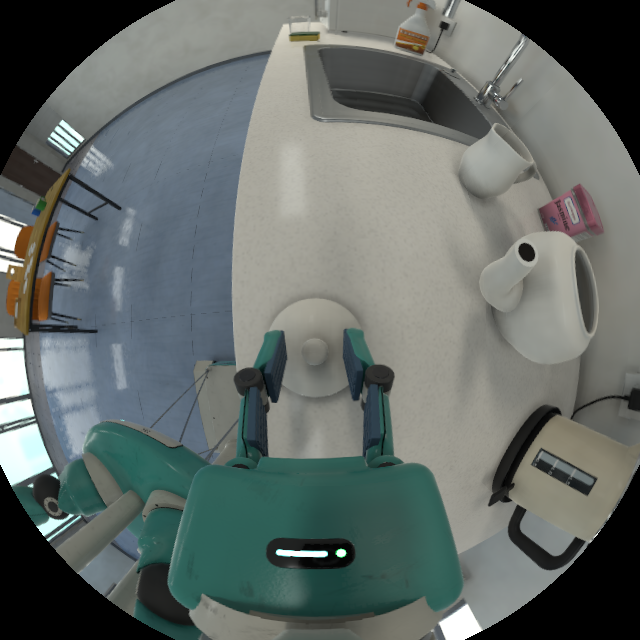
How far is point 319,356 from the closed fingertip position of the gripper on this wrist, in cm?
1.4

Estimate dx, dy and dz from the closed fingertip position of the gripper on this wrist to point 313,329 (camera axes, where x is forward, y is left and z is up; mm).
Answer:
(33, 2, 16)

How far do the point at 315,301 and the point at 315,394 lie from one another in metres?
0.08

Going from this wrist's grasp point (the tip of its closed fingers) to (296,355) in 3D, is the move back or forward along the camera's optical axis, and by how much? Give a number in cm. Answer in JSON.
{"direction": "forward", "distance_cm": 3.2}

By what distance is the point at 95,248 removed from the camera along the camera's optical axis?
112.4 centimetres

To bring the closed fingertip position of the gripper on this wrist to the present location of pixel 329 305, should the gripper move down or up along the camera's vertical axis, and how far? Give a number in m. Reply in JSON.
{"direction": "up", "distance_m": 0.035}

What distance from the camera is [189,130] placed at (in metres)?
1.18

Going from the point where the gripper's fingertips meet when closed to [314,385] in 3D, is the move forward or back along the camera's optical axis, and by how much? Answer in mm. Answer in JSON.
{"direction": "forward", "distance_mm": 35}

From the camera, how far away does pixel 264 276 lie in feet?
0.62

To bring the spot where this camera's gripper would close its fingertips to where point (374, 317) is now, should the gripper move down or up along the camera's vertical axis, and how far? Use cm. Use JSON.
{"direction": "up", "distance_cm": 2.6}

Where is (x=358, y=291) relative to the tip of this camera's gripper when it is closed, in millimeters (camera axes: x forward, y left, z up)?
(56, -39, 49)

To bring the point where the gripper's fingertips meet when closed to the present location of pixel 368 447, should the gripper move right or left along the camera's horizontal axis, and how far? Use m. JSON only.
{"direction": "right", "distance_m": 0.023}

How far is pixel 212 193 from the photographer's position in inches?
44.78

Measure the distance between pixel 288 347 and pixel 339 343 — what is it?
0.04m

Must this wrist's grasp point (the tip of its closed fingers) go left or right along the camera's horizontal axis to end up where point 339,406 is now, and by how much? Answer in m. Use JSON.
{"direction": "right", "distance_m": 0.022}

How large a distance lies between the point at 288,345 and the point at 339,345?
0.134ft

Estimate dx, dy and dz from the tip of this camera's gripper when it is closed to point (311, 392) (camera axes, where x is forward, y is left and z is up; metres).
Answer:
(0.039, 0.004, -0.039)

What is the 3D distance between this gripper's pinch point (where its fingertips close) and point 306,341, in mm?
21

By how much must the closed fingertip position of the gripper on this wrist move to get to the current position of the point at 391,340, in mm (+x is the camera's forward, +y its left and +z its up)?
(54, -70, 4)

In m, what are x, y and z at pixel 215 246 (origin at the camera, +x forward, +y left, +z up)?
(1.118, 0.631, 0.444)
